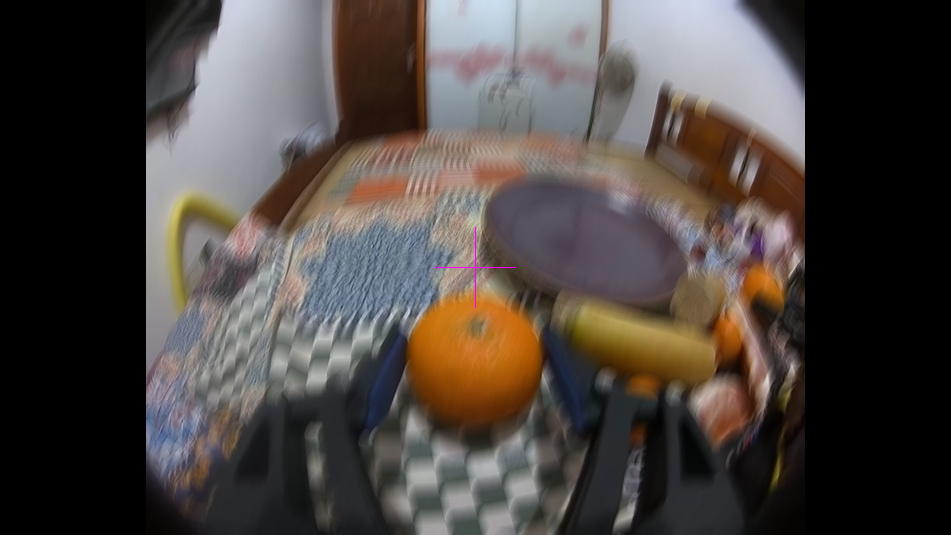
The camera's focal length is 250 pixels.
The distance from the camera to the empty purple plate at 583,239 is 0.212m.
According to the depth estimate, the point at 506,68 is 1.522m from the camera.
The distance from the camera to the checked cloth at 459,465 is 0.092m.
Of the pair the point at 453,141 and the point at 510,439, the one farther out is the point at 453,141.
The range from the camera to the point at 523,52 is 1.425m.
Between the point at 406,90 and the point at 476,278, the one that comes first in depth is the point at 476,278.
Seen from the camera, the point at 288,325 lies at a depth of 0.131m.
